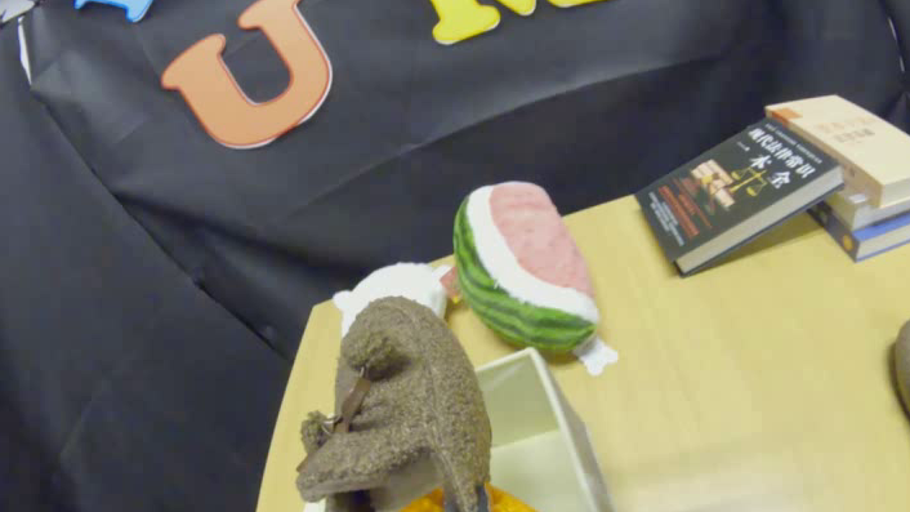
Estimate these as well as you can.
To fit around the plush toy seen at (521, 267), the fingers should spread 142 millimetres.
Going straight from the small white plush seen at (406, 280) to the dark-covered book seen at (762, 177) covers 501 millimetres.
